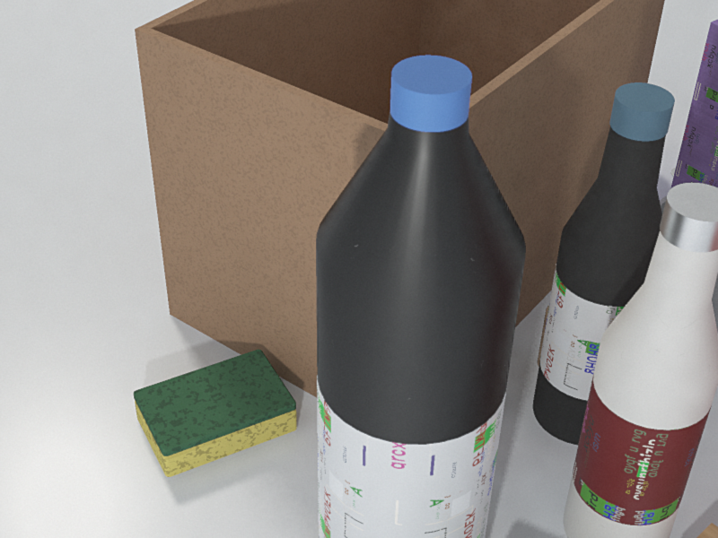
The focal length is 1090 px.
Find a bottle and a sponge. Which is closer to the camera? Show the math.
Bottle: at (652, 384), depth ≈ 51.9 cm
Sponge: at (214, 412), depth ≈ 65.9 cm
Comparison: 51.9 < 65.9
Closer to the camera: bottle
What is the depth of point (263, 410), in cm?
66.1
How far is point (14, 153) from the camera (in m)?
0.922
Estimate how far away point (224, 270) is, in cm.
69.6
